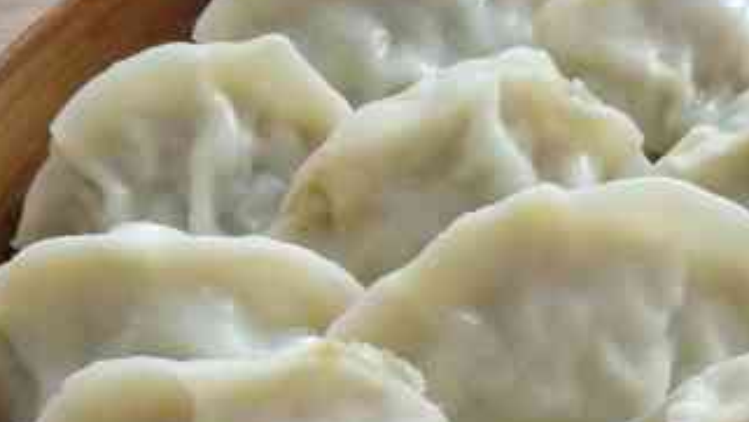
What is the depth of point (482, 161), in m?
0.228
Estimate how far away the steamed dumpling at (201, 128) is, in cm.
25.5
